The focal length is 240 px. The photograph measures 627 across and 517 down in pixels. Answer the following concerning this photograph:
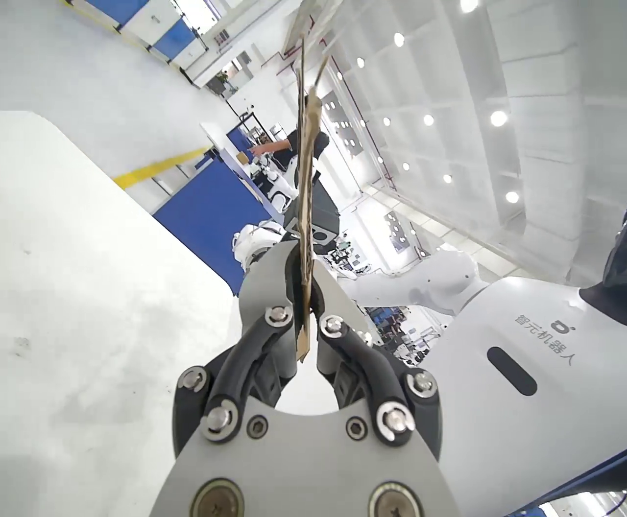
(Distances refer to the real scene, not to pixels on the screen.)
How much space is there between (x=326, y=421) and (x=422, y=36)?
569.4 cm

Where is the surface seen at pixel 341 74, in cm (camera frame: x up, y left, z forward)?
(539.4, -102.7, 640.4)

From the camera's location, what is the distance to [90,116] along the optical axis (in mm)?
1750

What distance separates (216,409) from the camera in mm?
60

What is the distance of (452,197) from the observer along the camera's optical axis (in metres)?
5.536

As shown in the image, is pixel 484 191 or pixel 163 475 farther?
pixel 484 191

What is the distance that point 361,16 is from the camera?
453.6 cm

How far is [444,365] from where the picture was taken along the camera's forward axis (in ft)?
1.184

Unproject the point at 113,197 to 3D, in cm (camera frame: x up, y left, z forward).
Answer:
(14.7, 41.5, 48.8)

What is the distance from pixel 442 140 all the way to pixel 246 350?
20.144ft

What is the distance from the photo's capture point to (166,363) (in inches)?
14.93

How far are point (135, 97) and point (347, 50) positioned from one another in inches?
213.42

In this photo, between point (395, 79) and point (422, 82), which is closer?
point (422, 82)

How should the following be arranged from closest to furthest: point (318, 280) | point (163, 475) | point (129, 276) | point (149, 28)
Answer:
point (318, 280), point (163, 475), point (129, 276), point (149, 28)

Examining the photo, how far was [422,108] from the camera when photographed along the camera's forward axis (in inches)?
185.47

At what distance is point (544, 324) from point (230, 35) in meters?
7.306

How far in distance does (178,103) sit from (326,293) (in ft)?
17.690

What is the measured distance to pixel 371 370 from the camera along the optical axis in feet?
0.238

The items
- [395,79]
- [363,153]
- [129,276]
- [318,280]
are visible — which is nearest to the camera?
[318,280]

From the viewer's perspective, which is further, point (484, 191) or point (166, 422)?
point (484, 191)

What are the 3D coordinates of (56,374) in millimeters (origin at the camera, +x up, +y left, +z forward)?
(-126, 287, 246)

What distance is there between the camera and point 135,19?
3.411 metres

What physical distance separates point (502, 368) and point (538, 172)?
4946 mm
